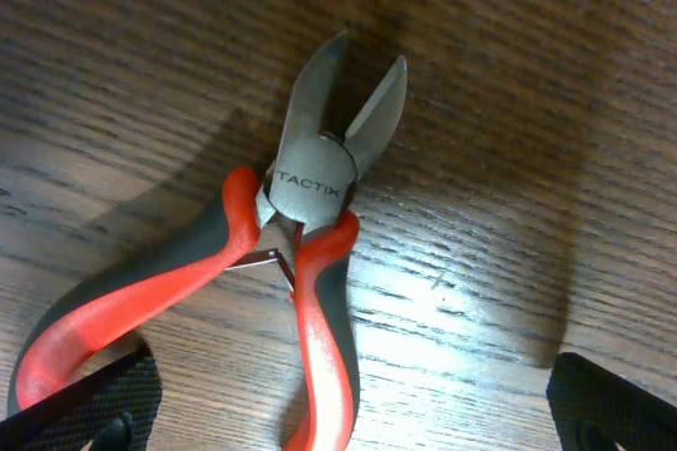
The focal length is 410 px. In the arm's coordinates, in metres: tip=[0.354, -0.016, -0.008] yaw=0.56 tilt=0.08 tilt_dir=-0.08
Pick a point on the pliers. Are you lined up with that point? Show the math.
Pliers: at (322, 162)
Where the gripper would land: (350, 373)
Gap right in the picture ≈ -0.005 m
Gap up in the picture ≈ 0.053 m
Picture right, in the arm's axes = (cos(yaw), sin(yaw)) = (cos(0.56), sin(0.56)) = (0.847, 0.531)
Picture up, in the arm's axes = (-sin(yaw), cos(yaw)) = (-0.531, 0.847)
Move = gap right × picture right + gap up × picture up = -0.005 × (0.847, 0.531) + 0.053 × (-0.531, 0.847) = (-0.032, 0.042) m
New position = tip + move = (0.354, -0.016) + (-0.032, 0.042) = (0.322, 0.026) m
Distance to move = √((-0.032)² + 0.042²) = 0.053 m
Lined up (within 0.02 m)? 0.053 ≥ 0.02, so no
